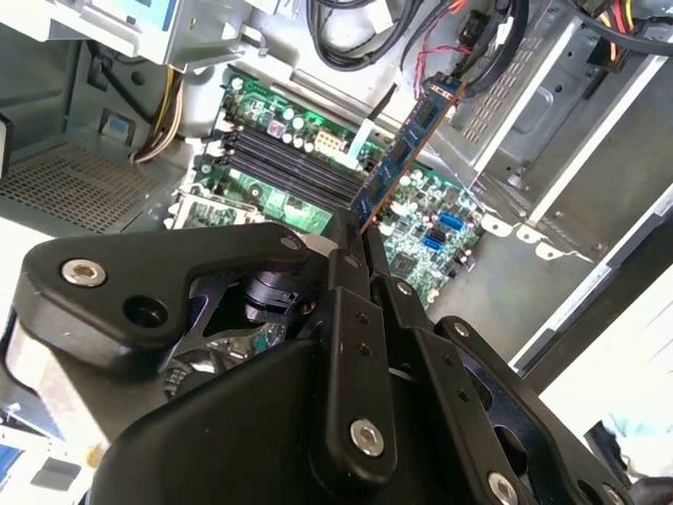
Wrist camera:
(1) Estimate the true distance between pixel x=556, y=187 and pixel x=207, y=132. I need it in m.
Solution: The distance is about 0.259 meters.
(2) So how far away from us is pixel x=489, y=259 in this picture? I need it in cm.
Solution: 34.8 centimeters, roughly.
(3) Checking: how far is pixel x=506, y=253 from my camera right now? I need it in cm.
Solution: Close to 33.0 centimeters.
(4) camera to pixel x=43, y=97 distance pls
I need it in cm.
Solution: Roughly 29.6 centimeters.
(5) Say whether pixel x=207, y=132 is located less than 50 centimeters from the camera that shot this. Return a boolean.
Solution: True
